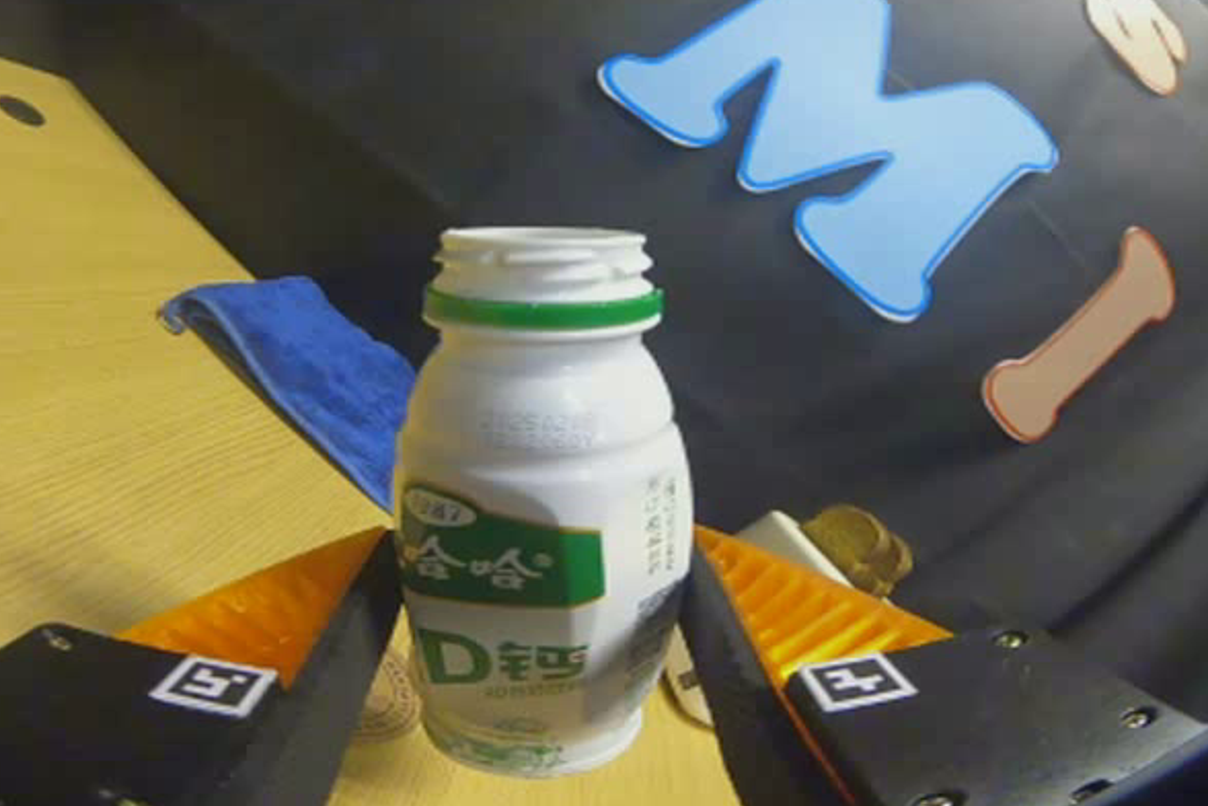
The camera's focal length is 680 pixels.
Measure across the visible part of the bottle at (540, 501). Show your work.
Real size ≈ 5.6 cm
Edges: (397, 501), (691, 501)
Size in the image = 691 - 397 = 294 px
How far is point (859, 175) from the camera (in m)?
0.484
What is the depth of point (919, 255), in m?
0.484
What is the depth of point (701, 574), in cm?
12.9
